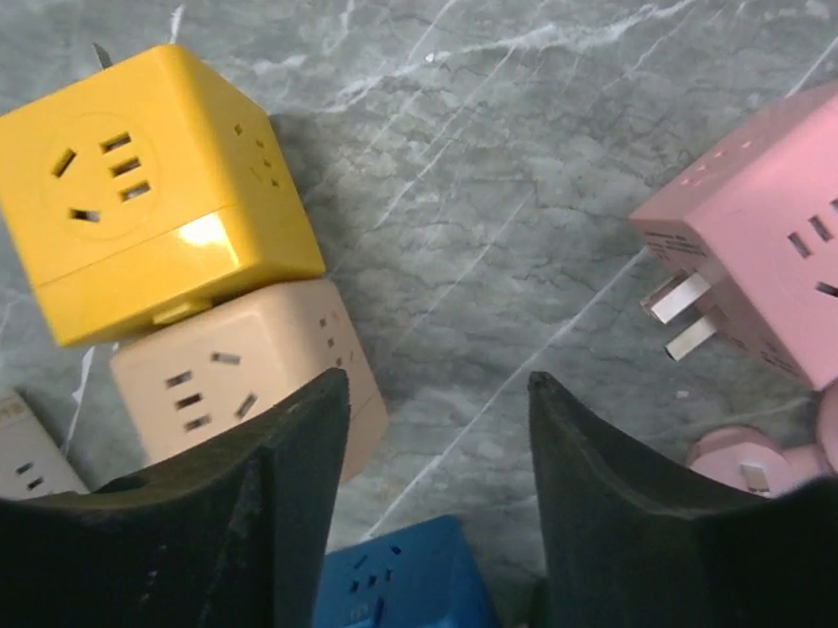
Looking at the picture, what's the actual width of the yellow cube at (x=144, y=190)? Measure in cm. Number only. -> 7.4
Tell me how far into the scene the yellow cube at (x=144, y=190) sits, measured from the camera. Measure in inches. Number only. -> 5.4
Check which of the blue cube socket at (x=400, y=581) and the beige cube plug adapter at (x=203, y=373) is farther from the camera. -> blue cube socket
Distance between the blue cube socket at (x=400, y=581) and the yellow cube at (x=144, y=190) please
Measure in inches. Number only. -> 5.5
